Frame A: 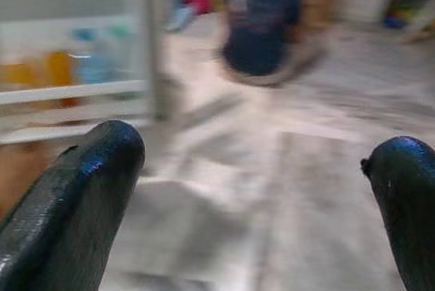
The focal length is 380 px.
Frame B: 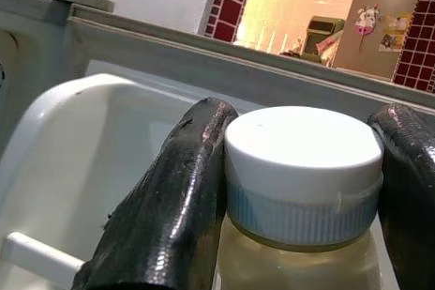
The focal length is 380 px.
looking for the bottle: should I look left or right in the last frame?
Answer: right
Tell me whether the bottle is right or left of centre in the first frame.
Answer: left
